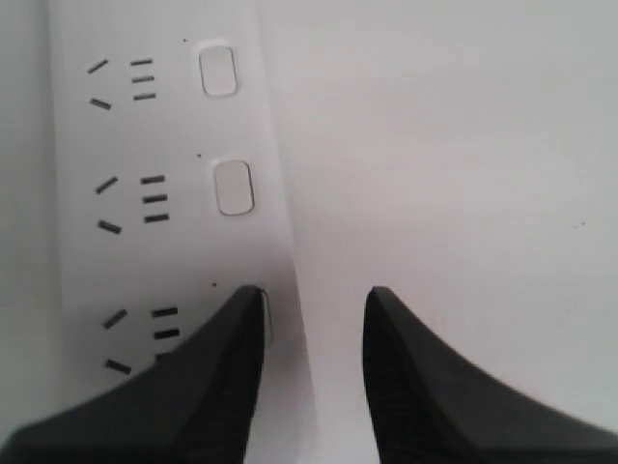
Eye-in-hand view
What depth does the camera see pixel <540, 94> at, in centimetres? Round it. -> It's roughly 20 cm from the lens.
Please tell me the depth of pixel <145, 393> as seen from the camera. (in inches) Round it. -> About 3 in.
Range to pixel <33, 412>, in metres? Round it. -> Depth: 0.16 m.
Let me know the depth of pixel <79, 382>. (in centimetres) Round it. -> The depth is 14 cm.
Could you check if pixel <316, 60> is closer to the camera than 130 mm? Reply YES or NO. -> NO.
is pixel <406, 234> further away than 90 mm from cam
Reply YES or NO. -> YES.
